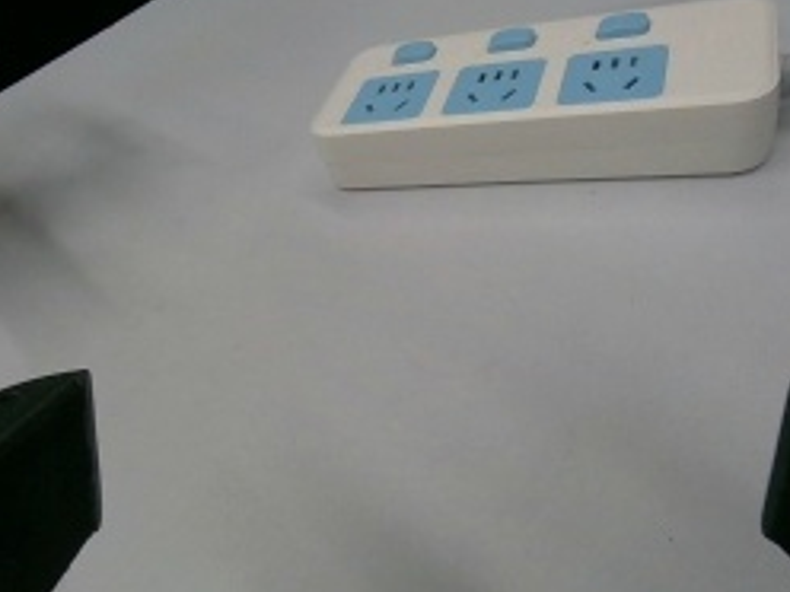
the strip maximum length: 159 mm
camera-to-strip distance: 243 mm
